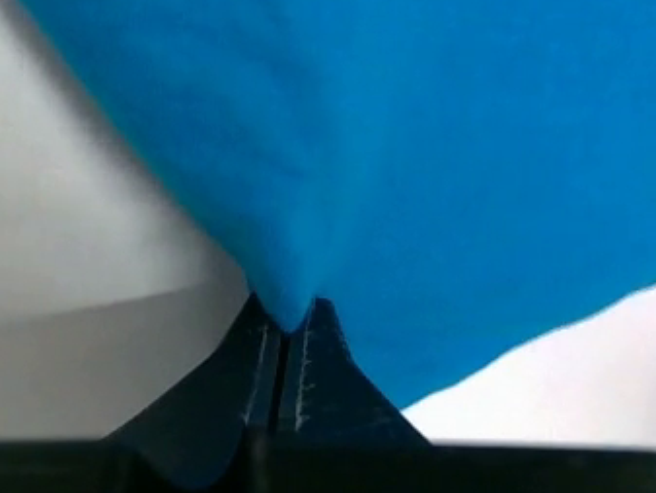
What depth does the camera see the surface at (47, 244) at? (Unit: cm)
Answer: Approximately 12.0 cm.
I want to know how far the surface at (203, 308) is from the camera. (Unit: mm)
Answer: It's about 146 mm away.
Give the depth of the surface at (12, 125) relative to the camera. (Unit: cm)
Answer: Close to 10.8 cm.
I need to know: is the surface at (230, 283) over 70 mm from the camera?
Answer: yes
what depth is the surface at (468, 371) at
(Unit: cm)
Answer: Its depth is about 21.1 cm.
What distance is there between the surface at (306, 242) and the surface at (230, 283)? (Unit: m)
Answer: It's about 0.017 m.
